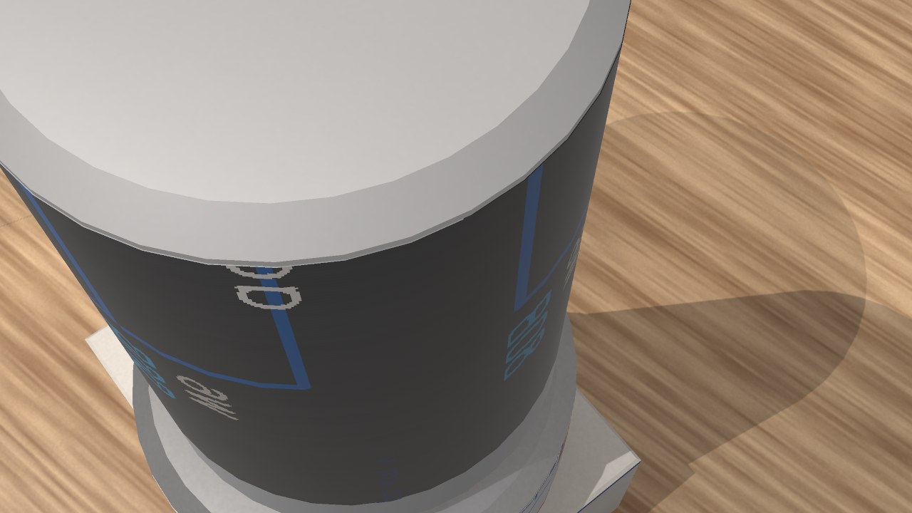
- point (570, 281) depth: 16.5 cm.
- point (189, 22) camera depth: 11.4 cm.
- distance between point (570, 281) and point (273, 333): 5.7 cm.
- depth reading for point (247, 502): 20.3 cm.
